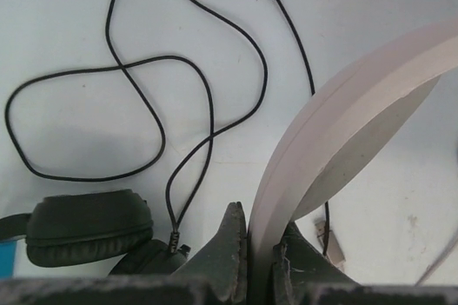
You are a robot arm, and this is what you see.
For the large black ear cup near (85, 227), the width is 5.1 centimeters.
